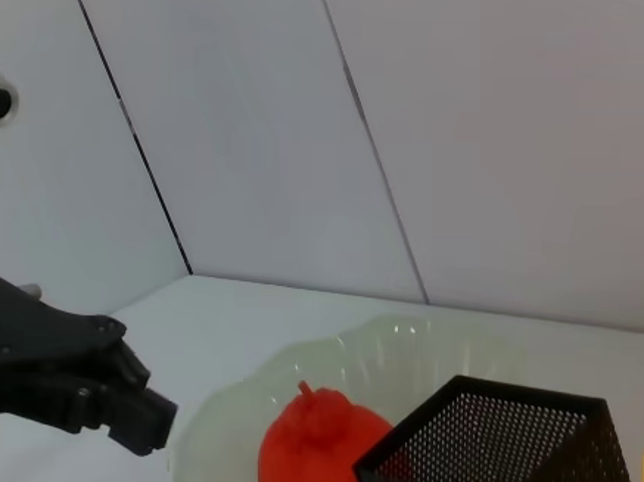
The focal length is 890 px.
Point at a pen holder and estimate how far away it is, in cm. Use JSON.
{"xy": [498, 473], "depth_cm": 38.7}
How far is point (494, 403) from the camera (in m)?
0.38
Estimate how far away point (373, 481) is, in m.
0.35
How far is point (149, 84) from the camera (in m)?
0.98
